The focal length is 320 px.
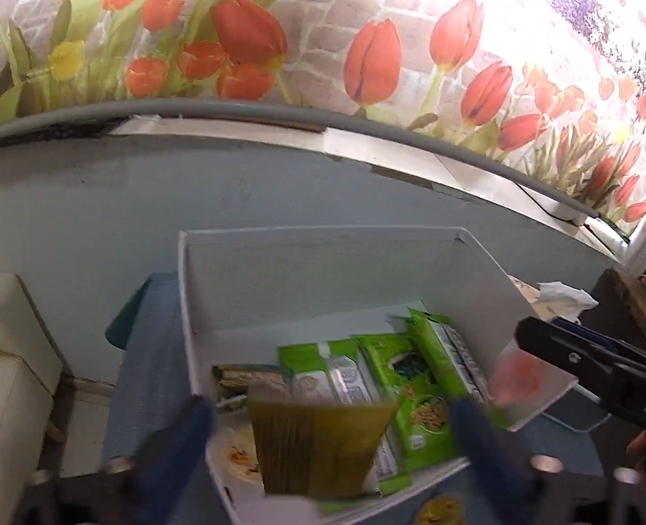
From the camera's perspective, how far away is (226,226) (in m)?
0.420

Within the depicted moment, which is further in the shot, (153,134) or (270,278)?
(153,134)

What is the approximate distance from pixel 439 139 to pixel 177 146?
0.315 m

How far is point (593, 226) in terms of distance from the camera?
566 mm

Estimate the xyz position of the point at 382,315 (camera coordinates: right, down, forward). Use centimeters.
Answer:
(6.6, 5.8, 35.1)

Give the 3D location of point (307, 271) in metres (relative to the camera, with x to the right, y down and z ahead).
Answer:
(-0.014, 0.008, 0.283)

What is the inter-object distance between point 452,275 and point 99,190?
1.545 feet

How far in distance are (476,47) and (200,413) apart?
40.4 cm

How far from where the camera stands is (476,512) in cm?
20.0

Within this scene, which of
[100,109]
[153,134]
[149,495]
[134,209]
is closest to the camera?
[149,495]

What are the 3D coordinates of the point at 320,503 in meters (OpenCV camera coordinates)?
(-0.004, 0.176, 0.188)

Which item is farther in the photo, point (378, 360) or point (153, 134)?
point (153, 134)

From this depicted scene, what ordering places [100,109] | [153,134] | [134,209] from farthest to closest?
[134,209]
[153,134]
[100,109]

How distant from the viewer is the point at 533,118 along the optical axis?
337 millimetres

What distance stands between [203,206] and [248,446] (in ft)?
0.993

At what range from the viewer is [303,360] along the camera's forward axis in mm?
277

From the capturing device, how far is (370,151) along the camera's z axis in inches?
16.30

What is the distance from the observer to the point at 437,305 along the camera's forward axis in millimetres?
371

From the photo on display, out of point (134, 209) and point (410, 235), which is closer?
point (410, 235)

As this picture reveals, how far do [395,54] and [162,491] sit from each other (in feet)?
1.224

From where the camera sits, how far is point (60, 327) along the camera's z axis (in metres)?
0.513

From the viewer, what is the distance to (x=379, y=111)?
327mm

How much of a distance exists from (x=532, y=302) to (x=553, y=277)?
0.312 metres
